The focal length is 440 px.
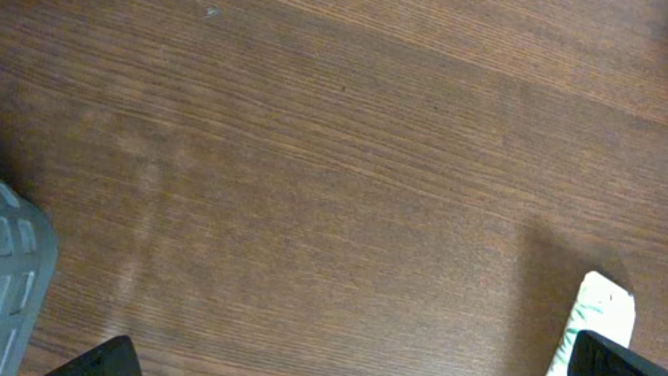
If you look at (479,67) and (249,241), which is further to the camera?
(479,67)

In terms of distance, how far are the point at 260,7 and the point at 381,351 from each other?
0.253 metres

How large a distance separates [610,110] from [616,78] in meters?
0.026

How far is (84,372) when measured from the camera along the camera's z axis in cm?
7.8

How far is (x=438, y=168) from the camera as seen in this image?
0.309 metres

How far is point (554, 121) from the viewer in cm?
31.8

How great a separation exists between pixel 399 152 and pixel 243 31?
0.137 metres

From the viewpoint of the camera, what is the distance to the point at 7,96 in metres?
0.295

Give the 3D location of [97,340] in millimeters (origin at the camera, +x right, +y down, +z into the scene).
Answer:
(-151, 98, 282)

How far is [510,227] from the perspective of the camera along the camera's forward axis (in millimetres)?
307

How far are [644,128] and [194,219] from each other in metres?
0.340

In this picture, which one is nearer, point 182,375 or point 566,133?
point 182,375

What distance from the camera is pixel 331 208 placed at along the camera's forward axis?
0.987 ft

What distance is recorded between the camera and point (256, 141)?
30.3 centimetres

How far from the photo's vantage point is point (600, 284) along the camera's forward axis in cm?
27.0

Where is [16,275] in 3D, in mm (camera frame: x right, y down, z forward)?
(-162, 45, 228)

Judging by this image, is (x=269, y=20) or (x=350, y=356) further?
(x=269, y=20)

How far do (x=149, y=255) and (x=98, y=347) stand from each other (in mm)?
219

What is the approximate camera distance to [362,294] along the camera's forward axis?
0.971 ft

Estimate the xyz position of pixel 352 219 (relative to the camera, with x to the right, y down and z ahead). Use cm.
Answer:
(1.3, 2.2, 30.1)
